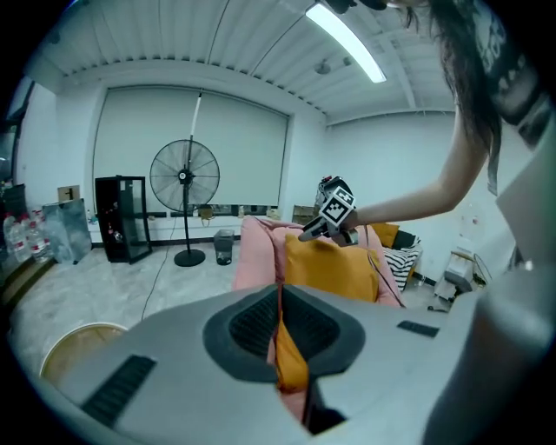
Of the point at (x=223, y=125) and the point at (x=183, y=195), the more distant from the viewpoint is the point at (x=223, y=125).
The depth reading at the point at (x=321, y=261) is 40 centimeters.
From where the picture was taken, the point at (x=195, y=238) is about 190 centimeters away.
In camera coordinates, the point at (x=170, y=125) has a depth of 138 centimeters.
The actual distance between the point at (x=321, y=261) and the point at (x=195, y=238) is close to 211 centimeters.
